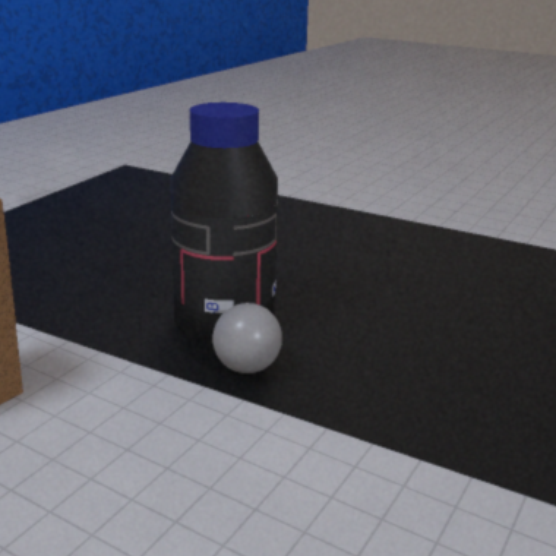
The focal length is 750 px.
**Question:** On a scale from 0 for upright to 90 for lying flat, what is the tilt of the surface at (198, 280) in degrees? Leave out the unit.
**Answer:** 0

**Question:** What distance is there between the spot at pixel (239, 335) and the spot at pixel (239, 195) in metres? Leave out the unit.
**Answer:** 0.058

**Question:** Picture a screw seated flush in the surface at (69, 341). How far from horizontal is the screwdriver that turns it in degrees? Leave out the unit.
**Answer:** 86

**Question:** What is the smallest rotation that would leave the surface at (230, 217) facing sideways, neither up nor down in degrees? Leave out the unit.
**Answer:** 1

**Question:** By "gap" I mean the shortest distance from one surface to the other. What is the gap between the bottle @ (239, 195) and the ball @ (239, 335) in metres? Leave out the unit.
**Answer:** 0.008

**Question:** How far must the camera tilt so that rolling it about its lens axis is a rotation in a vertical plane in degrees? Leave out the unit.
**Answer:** 26

